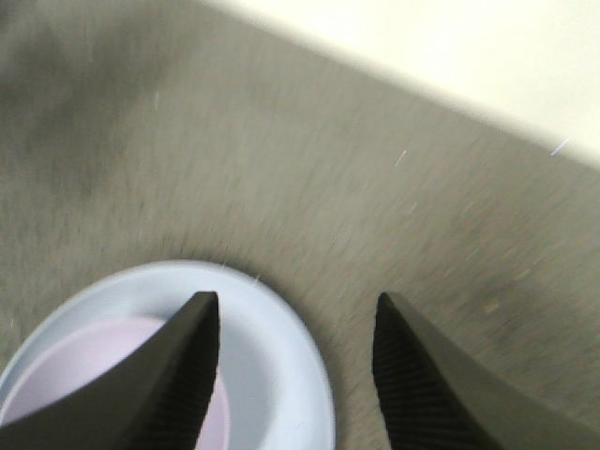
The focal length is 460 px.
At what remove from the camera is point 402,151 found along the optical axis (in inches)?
18.22

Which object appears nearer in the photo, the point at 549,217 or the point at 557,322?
the point at 557,322

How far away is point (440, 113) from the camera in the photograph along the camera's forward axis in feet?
1.611

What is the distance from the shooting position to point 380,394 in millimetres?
116

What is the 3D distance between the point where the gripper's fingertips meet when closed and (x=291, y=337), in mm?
224

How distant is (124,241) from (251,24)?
0.295 meters

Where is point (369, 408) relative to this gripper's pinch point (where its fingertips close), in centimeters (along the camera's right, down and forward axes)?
(5.0, 11.4, 21.7)

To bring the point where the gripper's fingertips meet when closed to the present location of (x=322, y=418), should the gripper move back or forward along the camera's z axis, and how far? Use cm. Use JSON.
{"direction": "forward", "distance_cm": 18.8}

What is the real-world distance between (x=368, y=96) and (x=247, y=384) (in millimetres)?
318

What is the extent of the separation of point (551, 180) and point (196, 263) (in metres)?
0.344

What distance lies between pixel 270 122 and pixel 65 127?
7.79 inches

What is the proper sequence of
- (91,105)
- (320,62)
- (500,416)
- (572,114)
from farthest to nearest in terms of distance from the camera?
1. (320,62)
2. (91,105)
3. (572,114)
4. (500,416)

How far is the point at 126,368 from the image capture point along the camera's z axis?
0.080 meters

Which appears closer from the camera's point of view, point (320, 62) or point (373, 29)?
point (373, 29)

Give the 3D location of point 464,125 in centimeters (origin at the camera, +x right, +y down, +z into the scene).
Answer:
(17.0, -8.7, 48.4)

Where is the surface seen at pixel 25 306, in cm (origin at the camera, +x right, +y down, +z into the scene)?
(-21.0, 7.4, 36.0)

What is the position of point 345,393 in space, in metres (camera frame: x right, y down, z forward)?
(0.033, 0.134, 0.341)

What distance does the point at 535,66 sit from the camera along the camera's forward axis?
411 mm

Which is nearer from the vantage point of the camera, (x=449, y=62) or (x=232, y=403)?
(x=232, y=403)

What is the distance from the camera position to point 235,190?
1.399 ft

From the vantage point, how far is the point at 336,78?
50.9 cm

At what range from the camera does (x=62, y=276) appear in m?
0.374

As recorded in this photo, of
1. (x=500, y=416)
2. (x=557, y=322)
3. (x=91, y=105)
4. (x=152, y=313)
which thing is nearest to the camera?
(x=500, y=416)

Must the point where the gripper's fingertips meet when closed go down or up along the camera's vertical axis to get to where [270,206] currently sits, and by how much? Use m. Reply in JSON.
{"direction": "up", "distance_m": 0.032}

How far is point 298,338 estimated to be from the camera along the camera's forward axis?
0.333m

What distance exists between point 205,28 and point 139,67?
0.093 metres

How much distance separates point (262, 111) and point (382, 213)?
0.164 meters
